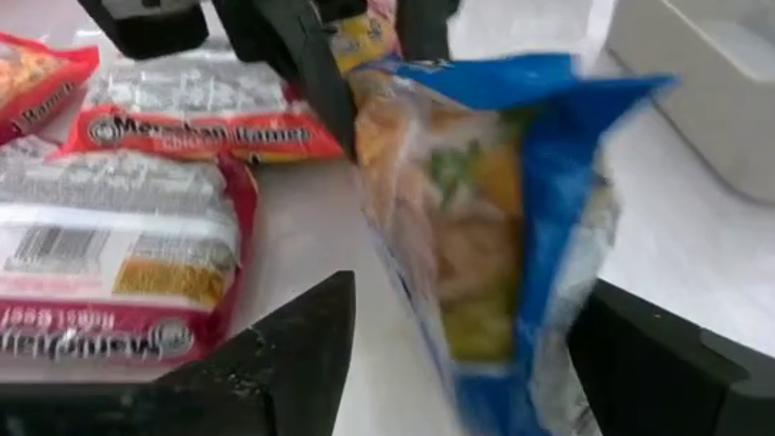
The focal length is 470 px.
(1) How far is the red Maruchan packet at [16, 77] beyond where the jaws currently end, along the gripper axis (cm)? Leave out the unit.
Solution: 16.3
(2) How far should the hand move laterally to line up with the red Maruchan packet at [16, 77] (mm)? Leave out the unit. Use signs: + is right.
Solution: -226
